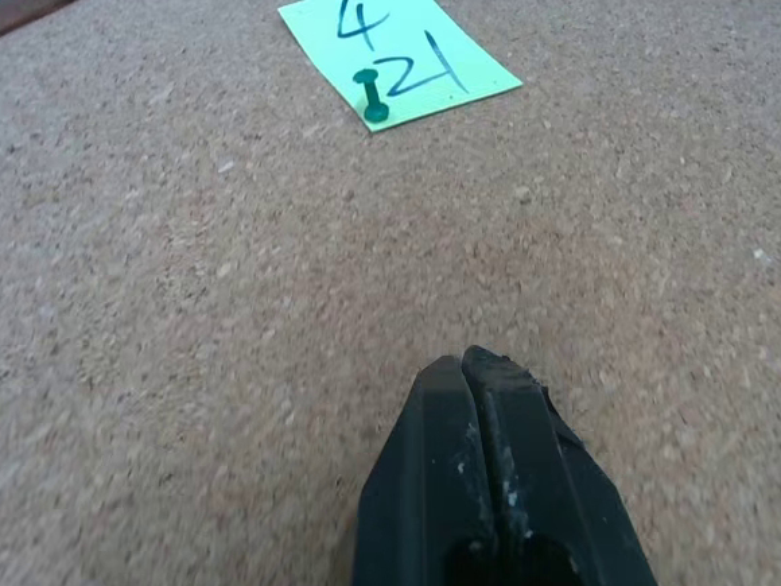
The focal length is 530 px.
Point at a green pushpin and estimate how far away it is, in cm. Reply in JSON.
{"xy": [373, 101], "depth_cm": 15.1}
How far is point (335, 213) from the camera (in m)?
0.13
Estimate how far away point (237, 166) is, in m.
0.14
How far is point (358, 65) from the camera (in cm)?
16.8
